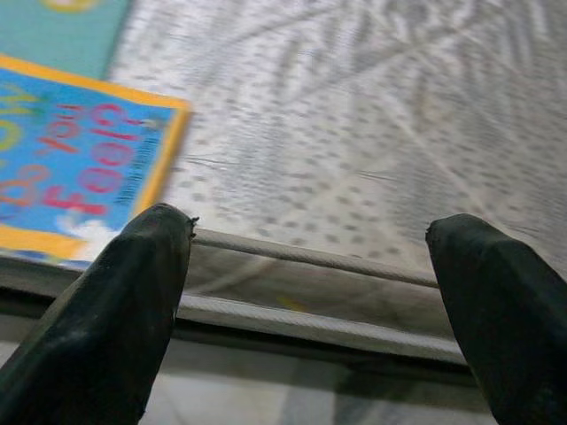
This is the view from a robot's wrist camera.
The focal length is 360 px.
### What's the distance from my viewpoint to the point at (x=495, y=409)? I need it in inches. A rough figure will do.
3 in

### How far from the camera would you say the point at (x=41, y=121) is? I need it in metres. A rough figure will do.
0.30 m

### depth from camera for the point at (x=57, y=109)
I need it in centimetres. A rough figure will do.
31 cm

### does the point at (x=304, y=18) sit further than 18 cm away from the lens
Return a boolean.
True

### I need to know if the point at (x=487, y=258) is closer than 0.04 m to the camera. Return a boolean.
False

